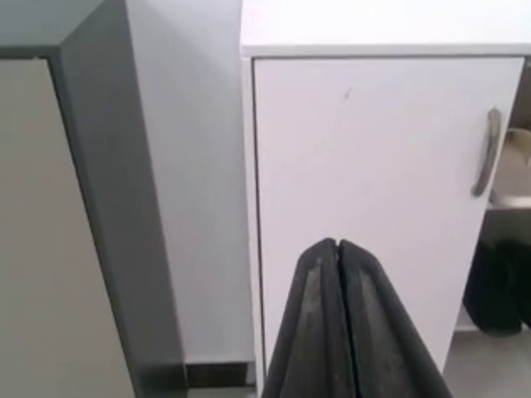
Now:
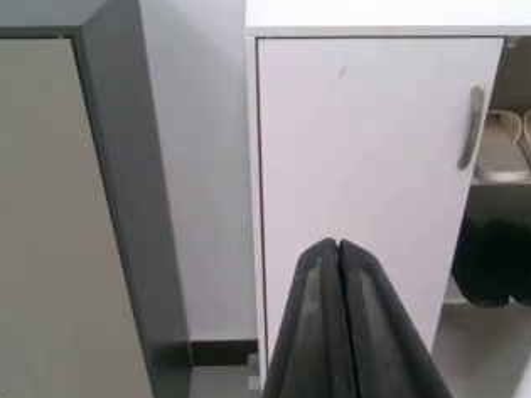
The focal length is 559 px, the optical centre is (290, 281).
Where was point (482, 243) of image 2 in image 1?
[495, 270]
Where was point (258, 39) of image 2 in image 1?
[254, 59]
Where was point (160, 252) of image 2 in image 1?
[152, 276]
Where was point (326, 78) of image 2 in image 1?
[329, 100]
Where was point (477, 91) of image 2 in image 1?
[495, 114]
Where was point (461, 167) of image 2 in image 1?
[475, 194]
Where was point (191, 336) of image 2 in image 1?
[186, 357]
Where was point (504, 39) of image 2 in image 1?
[525, 58]
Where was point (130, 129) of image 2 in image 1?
[117, 150]
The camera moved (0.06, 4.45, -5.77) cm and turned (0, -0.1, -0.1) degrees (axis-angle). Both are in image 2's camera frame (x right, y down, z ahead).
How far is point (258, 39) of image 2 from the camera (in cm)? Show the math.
Same point in image 1: (254, 59)
Lens distortion: small
With the camera's turn undone = (254, 59) rotated by (0, 0.1, 0.1) degrees = (255, 59)
Shift in y = 59 − 39 = 20 px
Pixels from centre = 59 − 281 = -222 px
Depth = (focal length × move down − pixels from centre × move ahead) / shift = (559 × 4.45 − (-222) × (-5.77)) / 20 = (2487.55 − 1280.94) / 20 = 1206.61 / 20 = 60.3 cm
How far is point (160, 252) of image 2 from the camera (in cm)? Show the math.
Same point in image 1: (152, 276)
Lens distortion: small
With the camera's turn undone = (152, 276) rotated by (0, 0.1, 0.1) degrees = (153, 276)
Shift in y = 276 − 252 = 24 px
Pixels from centre = 276 − 281 = -5 px
Depth = (focal length × move down − pixels from centre × move ahead) / shift = (559 × 4.45 − (-5) × (-5.77)) / 24 = (2487.55 − 28.85) / 24 = 2458.7 / 24 = 102.4 cm
